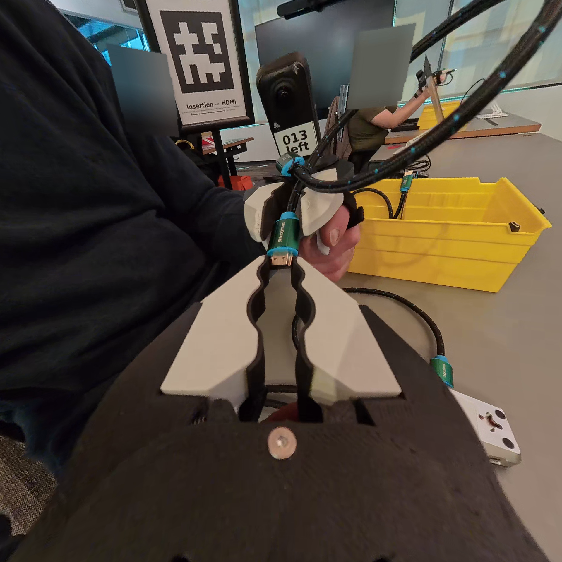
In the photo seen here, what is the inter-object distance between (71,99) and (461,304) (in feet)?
1.683

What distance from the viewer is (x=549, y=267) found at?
1.155ft

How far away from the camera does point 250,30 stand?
3785mm

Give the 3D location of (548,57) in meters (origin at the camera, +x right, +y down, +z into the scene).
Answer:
(3.548, -2.959, 3.122)

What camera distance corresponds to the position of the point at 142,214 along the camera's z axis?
1.033 ft

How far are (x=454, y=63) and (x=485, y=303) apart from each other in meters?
5.079

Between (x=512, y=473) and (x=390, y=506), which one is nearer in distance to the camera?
(x=390, y=506)

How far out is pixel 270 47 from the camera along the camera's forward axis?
3064 millimetres

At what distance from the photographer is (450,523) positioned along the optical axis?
40 millimetres

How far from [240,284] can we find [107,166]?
0.284m

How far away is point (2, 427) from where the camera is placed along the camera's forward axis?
0.331 metres

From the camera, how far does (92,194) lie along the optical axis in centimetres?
25.8

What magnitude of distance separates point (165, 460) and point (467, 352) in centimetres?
31.0

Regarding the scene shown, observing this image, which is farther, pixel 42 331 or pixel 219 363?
pixel 42 331

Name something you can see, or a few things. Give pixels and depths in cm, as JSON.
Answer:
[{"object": "yellow bin", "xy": [441, 261], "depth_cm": 32.3}, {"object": "green hdmi plug", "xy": [281, 234], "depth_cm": 14.1}, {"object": "switch", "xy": [493, 425], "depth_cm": 18.5}, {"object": "grey table", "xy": [456, 319], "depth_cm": 29.4}]

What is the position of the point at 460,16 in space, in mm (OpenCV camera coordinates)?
(78, -114, 102)

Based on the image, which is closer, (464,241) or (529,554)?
(529,554)

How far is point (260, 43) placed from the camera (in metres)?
3.081
